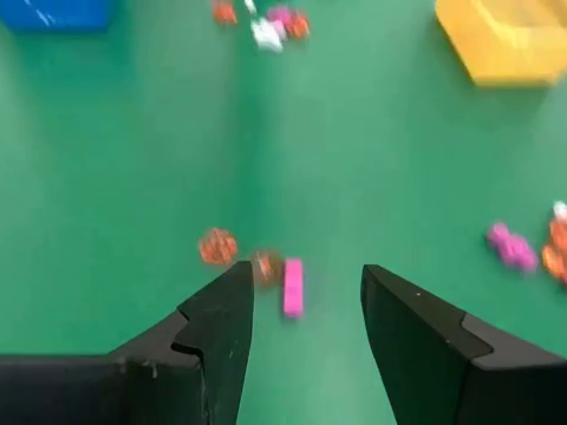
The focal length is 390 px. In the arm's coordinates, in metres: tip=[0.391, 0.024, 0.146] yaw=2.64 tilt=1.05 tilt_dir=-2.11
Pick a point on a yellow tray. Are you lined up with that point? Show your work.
Yellow tray: pixel (522, 40)
Where the gripper would land if lowered vertically: (281, 398)
Gap right in the picture ≈ 0.206 m
Gap up in the picture ≈ 0.269 m
Picture right, in the arm's axes = (cos(yaw), sin(yaw)) = (cos(2.64), sin(2.64)) = (-0.877, 0.481)
Picture up, in the arm's axes = (-sin(yaw), cos(yaw)) = (-0.481, -0.877)
Move = gap right × picture right + gap up × picture up = 0.206 × (-0.877, 0.481) + 0.269 × (-0.481, -0.877) = (-0.310, -0.137) m
Target = tip + move = (0.391, 0.024) + (-0.310, -0.137) = (0.081, -0.113) m
Distance to move = √((-0.310)² + (-0.137)²) = 0.339 m
Lined up (within 0.02 m)? 0.339 ≥ 0.02, so no
